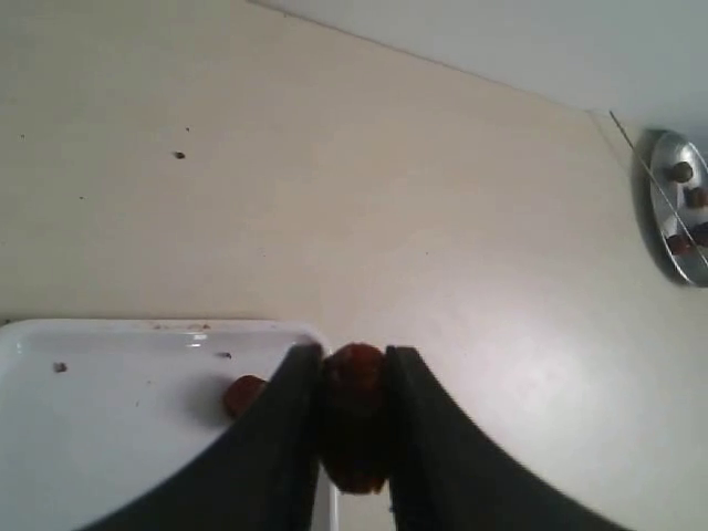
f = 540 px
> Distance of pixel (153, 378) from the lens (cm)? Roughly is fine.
Roughly 28cm
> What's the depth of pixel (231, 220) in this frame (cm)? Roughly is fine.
Roughly 33cm
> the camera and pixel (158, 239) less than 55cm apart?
Yes
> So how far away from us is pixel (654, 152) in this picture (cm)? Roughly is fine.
Roughly 68cm
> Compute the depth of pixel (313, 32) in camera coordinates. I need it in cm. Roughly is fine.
Roughly 39cm
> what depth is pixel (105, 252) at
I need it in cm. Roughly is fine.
Roughly 28cm
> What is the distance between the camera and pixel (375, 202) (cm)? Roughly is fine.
Roughly 40cm
